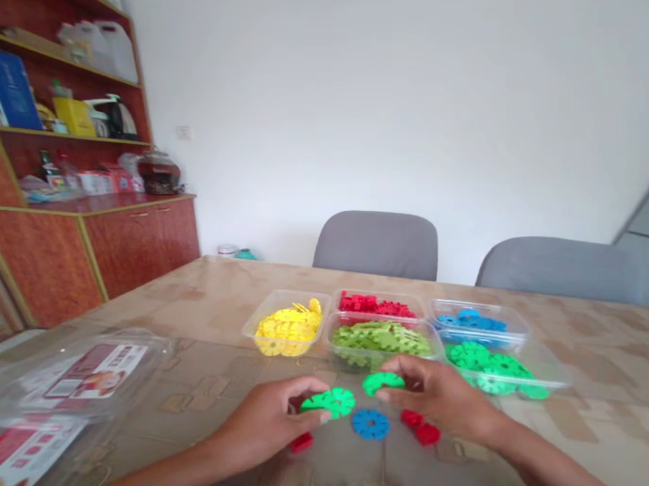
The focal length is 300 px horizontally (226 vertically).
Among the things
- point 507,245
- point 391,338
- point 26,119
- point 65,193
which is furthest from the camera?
point 65,193

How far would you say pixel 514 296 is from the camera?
2.218ft

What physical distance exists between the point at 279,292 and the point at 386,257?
53.3 centimetres

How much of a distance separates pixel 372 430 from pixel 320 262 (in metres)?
0.74

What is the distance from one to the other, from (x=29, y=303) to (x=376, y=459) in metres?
1.80

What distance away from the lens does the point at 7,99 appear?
1.10 meters

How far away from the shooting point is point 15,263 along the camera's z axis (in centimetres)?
133.0

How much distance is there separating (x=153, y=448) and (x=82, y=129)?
1717 mm

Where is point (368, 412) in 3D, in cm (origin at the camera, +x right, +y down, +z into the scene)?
(5.0, 26.0, 31.4)

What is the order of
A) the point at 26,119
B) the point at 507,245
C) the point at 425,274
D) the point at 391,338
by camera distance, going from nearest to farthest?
1. the point at 391,338
2. the point at 507,245
3. the point at 425,274
4. the point at 26,119

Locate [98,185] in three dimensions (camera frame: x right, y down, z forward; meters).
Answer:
(-1.128, -0.368, 1.602)

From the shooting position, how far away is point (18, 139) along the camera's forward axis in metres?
1.37

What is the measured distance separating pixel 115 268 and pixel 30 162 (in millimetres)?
714

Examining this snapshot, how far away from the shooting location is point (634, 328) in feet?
1.79

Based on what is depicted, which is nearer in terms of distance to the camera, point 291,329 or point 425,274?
point 291,329

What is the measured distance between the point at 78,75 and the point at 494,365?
79.22 inches

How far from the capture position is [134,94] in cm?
164.5

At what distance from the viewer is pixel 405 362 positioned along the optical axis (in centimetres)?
29.3

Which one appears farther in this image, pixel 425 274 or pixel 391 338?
pixel 425 274

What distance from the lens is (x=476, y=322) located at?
0.50 metres

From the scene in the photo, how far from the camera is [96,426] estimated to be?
28.2cm

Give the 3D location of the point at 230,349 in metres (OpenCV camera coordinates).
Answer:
(-0.137, 0.211, 0.424)

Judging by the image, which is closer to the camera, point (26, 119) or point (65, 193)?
point (26, 119)
